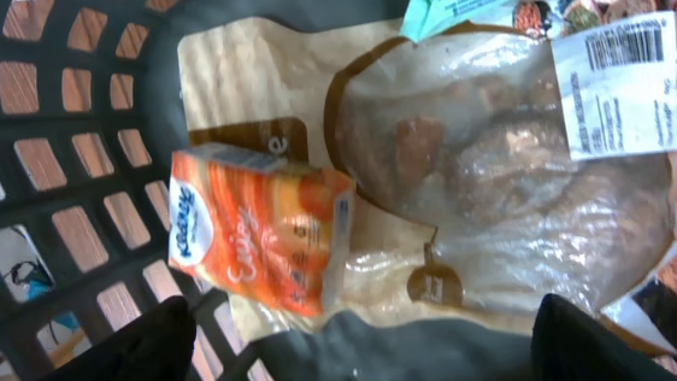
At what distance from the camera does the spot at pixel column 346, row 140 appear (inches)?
6.7in

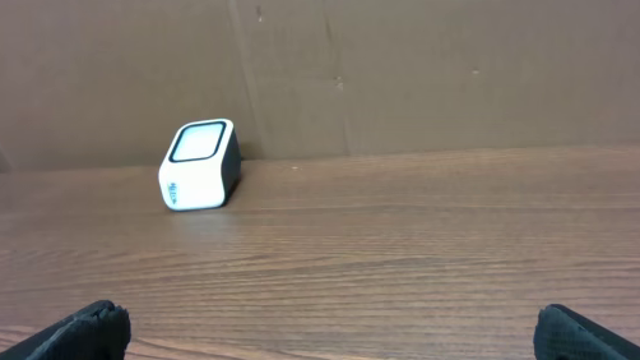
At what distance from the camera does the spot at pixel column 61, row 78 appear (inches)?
30.2in

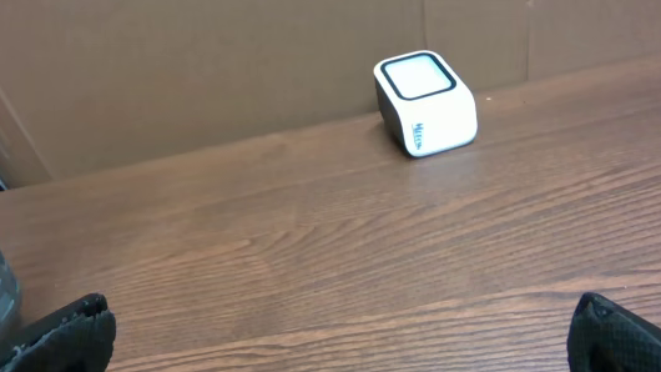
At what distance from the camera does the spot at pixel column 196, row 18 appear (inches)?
21.8in

